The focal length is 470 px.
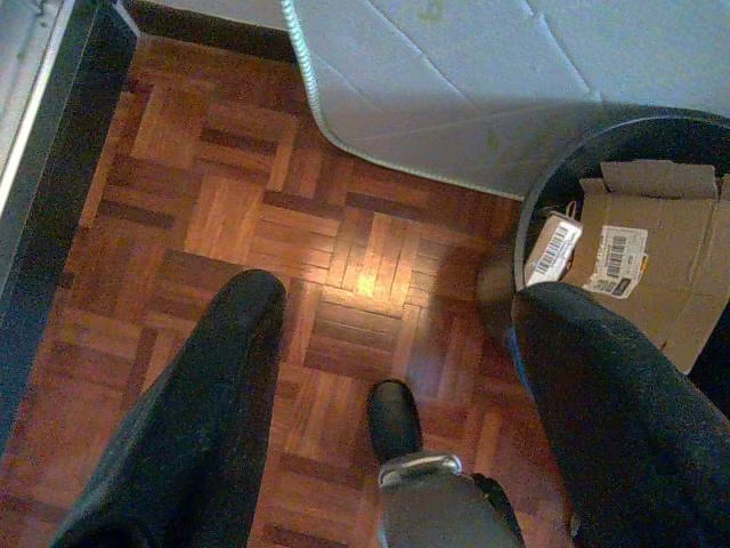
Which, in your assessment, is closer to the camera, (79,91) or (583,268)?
(583,268)

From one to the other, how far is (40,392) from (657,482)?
79.4 cm

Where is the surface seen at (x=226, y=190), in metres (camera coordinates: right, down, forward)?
(-0.211, -0.128, 0.695)

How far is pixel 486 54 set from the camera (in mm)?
381

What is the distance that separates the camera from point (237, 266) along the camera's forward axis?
2.234 feet

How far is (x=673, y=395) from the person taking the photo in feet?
0.21

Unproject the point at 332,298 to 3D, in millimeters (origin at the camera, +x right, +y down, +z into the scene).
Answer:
(-51, 34, 675)

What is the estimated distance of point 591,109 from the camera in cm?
42.2

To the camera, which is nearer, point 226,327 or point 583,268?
point 226,327

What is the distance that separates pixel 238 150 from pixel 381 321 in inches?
13.20

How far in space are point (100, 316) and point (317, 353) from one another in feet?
1.05

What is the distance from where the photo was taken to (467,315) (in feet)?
2.19

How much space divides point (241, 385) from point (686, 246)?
0.54m

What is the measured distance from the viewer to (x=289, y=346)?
2.193 ft

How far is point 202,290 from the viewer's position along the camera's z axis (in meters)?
0.68

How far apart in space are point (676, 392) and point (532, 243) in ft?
1.53

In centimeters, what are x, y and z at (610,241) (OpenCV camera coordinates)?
(27.7, -3.9, 52.7)

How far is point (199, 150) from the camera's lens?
0.70 m

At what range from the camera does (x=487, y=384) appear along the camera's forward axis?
657 mm

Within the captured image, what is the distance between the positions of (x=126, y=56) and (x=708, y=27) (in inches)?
29.36

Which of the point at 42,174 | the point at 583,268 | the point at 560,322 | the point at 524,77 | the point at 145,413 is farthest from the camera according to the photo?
the point at 42,174

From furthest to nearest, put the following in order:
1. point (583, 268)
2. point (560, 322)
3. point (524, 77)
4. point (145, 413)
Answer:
point (583, 268)
point (524, 77)
point (560, 322)
point (145, 413)
